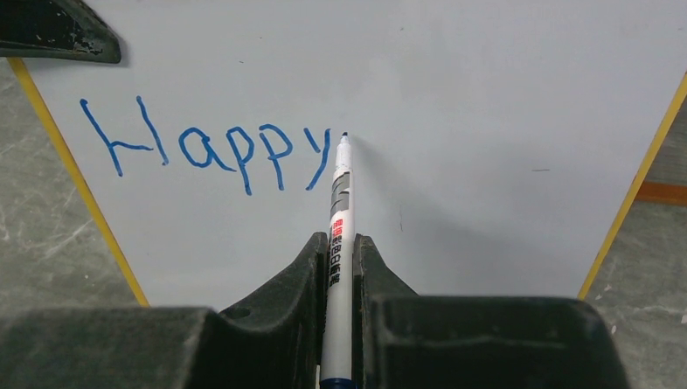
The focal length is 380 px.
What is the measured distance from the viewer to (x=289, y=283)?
98 millimetres

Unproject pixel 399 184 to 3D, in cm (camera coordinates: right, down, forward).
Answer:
(3.5, -0.7, 23.5)

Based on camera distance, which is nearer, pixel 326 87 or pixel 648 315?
pixel 326 87

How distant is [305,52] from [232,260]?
152 mm

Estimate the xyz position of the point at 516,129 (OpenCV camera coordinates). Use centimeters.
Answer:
(10.0, -3.7, 21.5)

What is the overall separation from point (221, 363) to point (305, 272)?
0.203ft

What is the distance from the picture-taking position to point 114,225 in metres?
0.25

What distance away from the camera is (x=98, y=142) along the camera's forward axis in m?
0.22

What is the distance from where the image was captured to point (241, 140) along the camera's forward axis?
21.7 centimetres

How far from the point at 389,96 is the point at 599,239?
0.632 feet

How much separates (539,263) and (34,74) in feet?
1.09

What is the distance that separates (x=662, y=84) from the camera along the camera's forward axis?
0.652 feet

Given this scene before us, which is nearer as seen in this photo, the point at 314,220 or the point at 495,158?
the point at 495,158

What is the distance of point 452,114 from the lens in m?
0.21

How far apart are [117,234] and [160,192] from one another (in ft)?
0.16

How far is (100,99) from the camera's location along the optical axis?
20.2 cm

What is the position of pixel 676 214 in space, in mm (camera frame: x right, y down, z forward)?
(356, 21, 385)

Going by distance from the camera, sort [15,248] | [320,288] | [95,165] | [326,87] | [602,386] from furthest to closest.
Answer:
[15,248], [95,165], [326,87], [320,288], [602,386]

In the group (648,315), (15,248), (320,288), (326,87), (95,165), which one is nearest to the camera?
(320,288)

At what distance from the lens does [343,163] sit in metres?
0.18

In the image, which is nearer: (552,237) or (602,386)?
(602,386)

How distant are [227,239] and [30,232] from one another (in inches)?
10.75

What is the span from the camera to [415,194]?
23.9 centimetres
